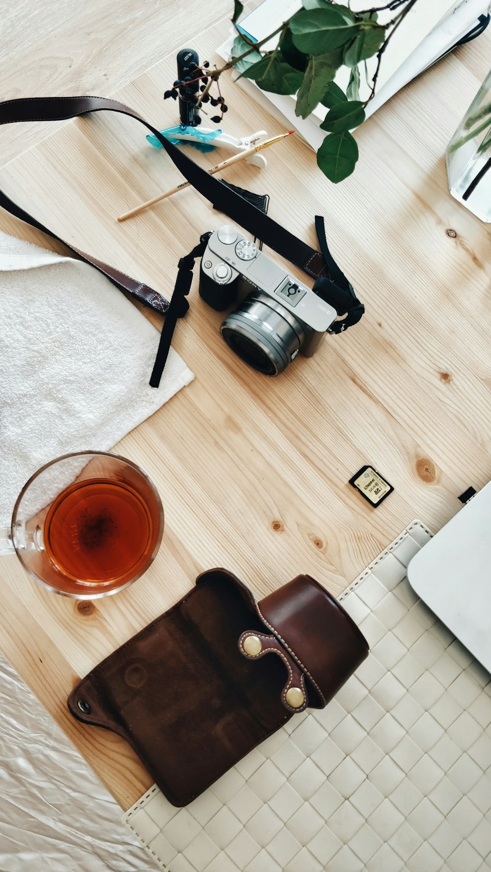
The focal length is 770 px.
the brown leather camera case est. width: 12.1 cm
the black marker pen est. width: 1.7 cm
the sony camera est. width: 11.8 cm
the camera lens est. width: 5.7 cm
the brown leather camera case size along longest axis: 21.1 cm
